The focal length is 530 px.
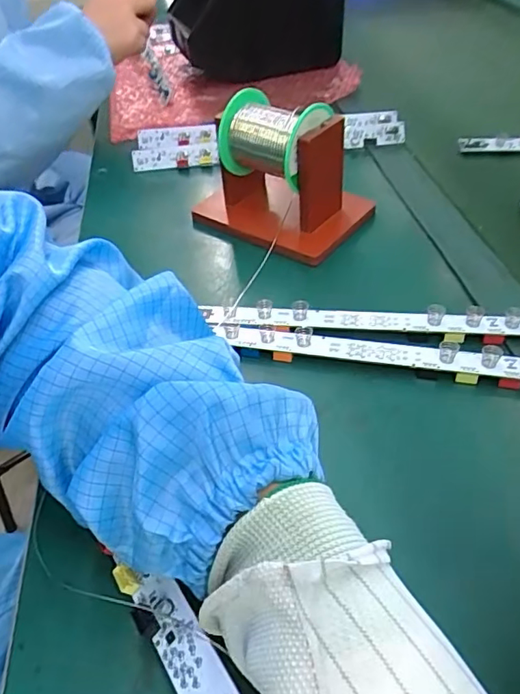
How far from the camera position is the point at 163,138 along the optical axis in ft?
1.988

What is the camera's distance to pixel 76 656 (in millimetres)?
234

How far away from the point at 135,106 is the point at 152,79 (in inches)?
2.49

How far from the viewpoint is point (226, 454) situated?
0.193 metres

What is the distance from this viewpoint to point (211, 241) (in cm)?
46.6

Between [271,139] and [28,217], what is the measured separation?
0.741 ft

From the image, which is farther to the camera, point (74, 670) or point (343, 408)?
point (343, 408)

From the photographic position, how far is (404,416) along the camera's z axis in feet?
1.040

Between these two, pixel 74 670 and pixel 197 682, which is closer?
pixel 197 682

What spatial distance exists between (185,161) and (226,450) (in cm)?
44.3

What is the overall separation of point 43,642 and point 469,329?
0.990 feet

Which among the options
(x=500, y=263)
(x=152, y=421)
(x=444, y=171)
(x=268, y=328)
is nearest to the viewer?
(x=152, y=421)

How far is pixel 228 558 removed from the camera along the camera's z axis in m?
0.187

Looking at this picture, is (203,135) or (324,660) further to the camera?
(203,135)

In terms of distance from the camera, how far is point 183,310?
25.6 cm

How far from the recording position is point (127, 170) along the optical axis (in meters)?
0.590

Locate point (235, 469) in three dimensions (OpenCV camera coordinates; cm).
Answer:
(-0.9, 4.4, 19.2)

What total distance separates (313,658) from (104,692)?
12.5 centimetres

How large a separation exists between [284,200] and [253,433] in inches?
14.50

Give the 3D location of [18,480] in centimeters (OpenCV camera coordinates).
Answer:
(-53.4, 29.4, 117.1)

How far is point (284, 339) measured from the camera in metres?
0.360

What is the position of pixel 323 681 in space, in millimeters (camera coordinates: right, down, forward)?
(17, 91, 145)

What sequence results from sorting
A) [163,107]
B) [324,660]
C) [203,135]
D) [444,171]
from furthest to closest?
1. [163,107]
2. [203,135]
3. [444,171]
4. [324,660]
